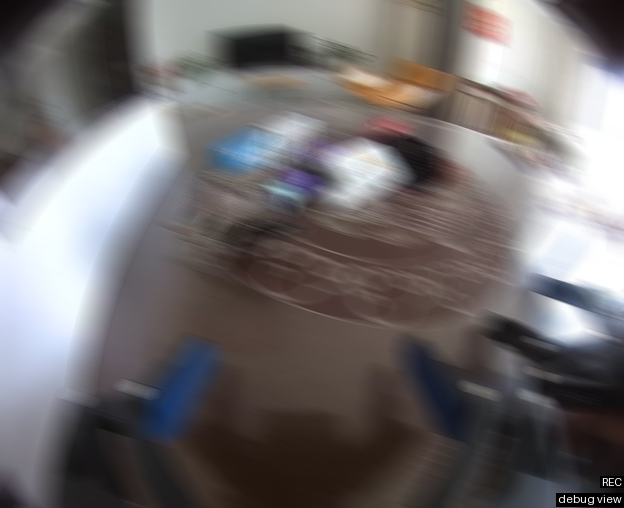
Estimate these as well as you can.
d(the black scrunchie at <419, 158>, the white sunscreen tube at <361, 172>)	0.082 m
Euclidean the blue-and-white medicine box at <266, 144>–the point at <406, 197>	0.155 m
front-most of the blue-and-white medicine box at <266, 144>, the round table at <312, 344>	The round table
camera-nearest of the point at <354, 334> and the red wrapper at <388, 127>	The point at <354, 334>
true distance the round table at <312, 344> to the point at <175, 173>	0.266 m
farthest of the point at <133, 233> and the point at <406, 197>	The point at <406, 197>
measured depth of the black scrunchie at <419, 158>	0.227 m
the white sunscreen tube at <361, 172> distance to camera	0.213 m
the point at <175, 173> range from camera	0.255 m
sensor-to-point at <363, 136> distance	0.327 m
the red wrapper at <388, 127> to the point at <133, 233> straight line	0.362 m
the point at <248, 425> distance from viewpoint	0.104 m
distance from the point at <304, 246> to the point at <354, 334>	0.076 m
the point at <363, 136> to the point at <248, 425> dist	0.385 m
